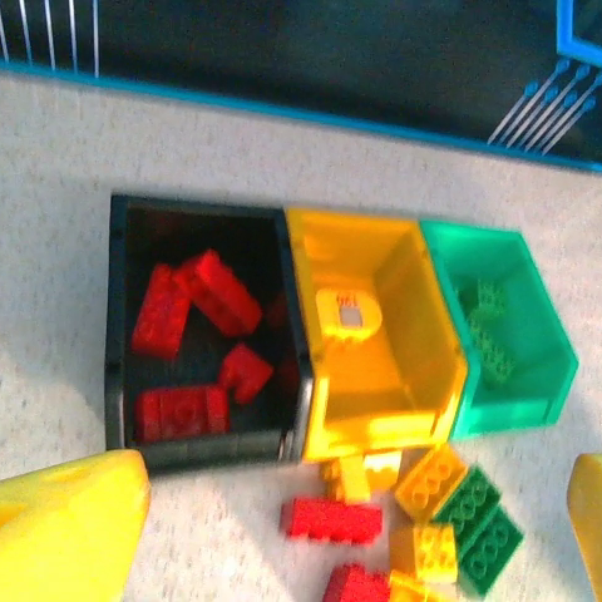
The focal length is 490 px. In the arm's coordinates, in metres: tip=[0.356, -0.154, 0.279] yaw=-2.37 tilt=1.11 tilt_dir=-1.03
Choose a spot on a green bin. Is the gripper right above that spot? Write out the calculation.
Green bin: pixel (538, 401)
Going straight down, the gripper lands at: (177, 574)
Gap right in the image ~ 0.270 m
Gap up in the image ~ 0.137 m
Image right, in the arm's axes = (cos(yaw), sin(yaw)) = (cos(-2.37), sin(-2.37)) = (-0.717, -0.697)
Image up, in the arm's axes = (-sin(yaw), cos(yaw)) = (0.697, -0.717)
Move = gap right * image right + gap up * image up = 0.270 * (-0.717, -0.697) + 0.137 * (0.697, -0.717) = (-0.098, -0.286) m
Target = tip + move = (0.356, -0.154) + (-0.098, -0.286) = (0.258, -0.440) m
Distance to move = sqrt((-0.098)**2 + (-0.286)**2) = 0.302 m
Lined up (within 0.02 m)? 0.302 >= 0.02, so no
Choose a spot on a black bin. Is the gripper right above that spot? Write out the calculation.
Black bin: pixel (113, 326)
Going straight down, the gripper lands at: (177, 574)
Gap right in the image ~ -0.067 m
Gap up in the image ~ 0.117 m
Image right, in the arm's axes = (cos(yaw), sin(yaw)) = (cos(-2.37), sin(-2.37)) = (-0.717, -0.697)
Image up, in the arm's axes = (-sin(yaw), cos(yaw)) = (0.697, -0.717)
Move = gap right * image right + gap up * image up = -0.067 * (-0.717, -0.697) + 0.117 * (0.697, -0.717) = (0.130, -0.037) m
Target = tip + move = (0.356, -0.154) + (0.130, -0.037) = (0.486, -0.191) m
Distance to move = sqrt(0.130**2 + (-0.037)**2) = 0.135 m
Lined up (within 0.02 m)? 0.135 >= 0.02, so no
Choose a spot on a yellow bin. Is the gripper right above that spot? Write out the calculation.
Yellow bin: pixel (438, 326)
Going straight down, the gripper lands at: (177, 574)
Gap right in the image ~ 0.155 m
Gap up in the image ~ 0.171 m
Image right, in the arm's axes = (cos(yaw), sin(yaw)) = (cos(-2.37), sin(-2.37)) = (-0.717, -0.697)
Image up, in the arm's axes = (-sin(yaw), cos(yaw)) = (0.697, -0.717)
Move = gap right * image right + gap up * image up = 0.155 * (-0.717, -0.697) + 0.171 * (0.697, -0.717) = (0.008, -0.231) m
Target = tip + move = (0.356, -0.154) + (0.008, -0.231) = (0.364, -0.385) m
Distance to move = sqrt(0.008**2 + (-0.231)**2) = 0.231 m
Lined up (within 0.02 m)? 0.231 >= 0.02, so no
